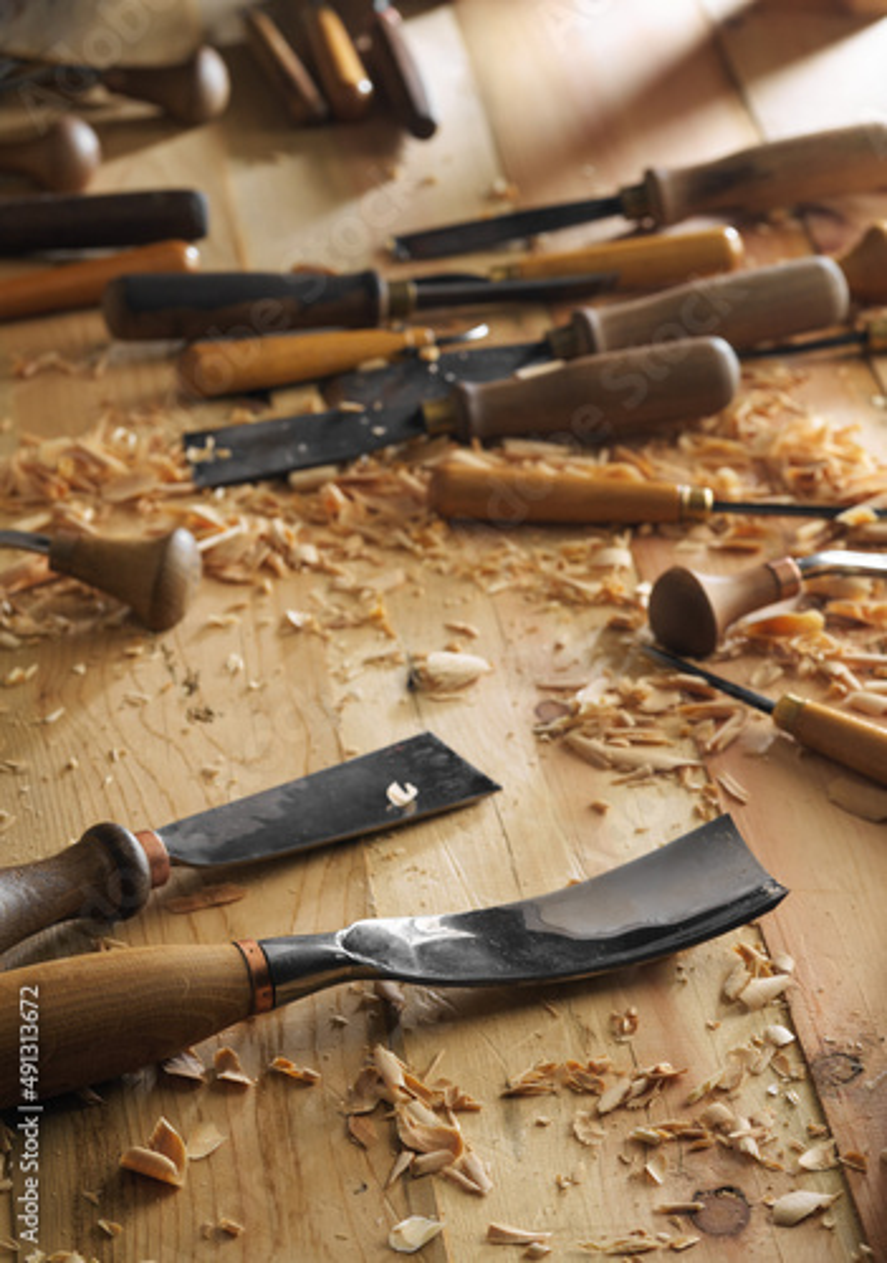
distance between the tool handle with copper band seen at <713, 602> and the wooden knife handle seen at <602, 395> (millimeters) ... 135
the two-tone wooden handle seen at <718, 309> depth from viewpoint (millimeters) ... 951
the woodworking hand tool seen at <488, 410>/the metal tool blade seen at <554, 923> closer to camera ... metal tool blade
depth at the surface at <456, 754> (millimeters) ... 797
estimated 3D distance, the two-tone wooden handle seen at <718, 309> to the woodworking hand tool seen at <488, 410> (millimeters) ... 116
